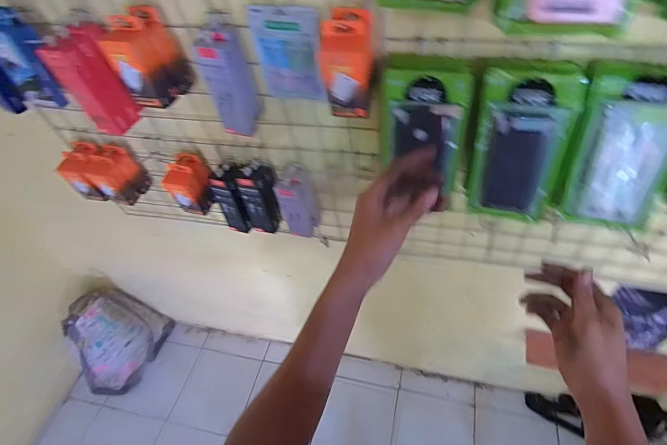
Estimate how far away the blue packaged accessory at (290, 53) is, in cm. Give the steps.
Endpoints: (285, 5), (285, 98)
Real span ≈ 13.8 cm
Span in the image = 98 - 5 = 93 px
Focal length ≈ 370 px
Depth = focal length · real span / span in the image = 370 · 13.8 / 93 = 54.9 cm
